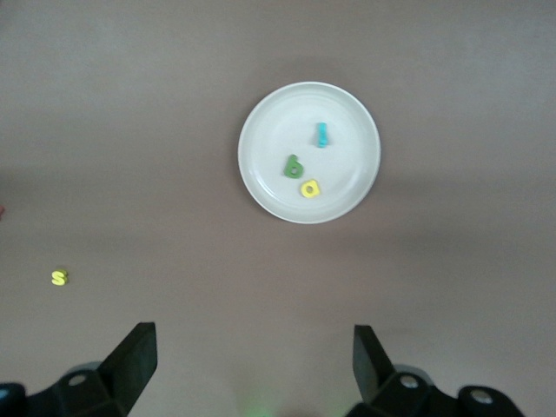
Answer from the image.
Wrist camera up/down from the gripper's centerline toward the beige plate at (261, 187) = up
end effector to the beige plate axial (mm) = 340
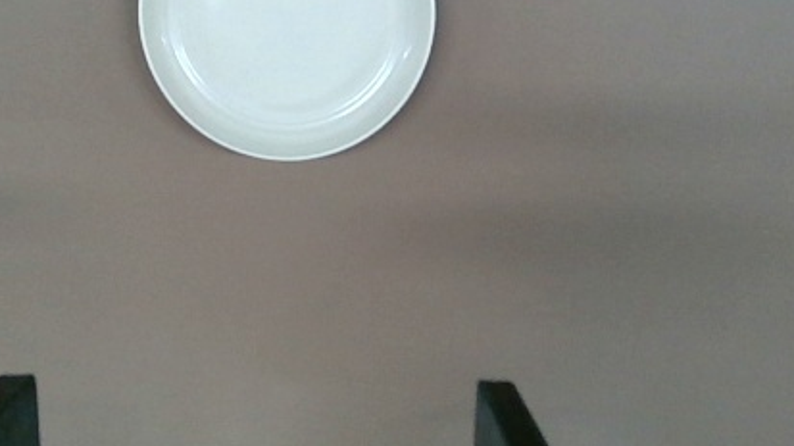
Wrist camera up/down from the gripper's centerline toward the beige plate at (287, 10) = up
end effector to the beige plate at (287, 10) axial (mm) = 365
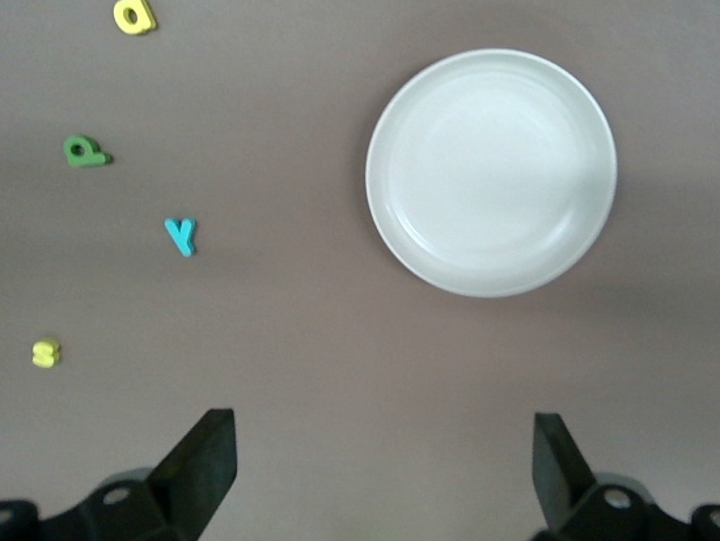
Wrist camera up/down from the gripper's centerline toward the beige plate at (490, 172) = up
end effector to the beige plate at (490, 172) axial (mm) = 266
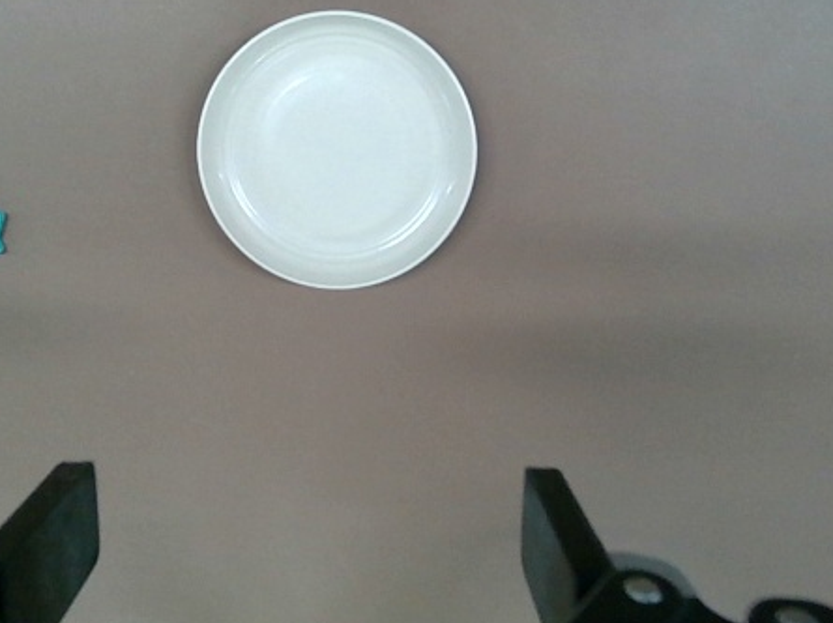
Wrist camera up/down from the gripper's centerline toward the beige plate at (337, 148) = up
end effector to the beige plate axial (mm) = 379
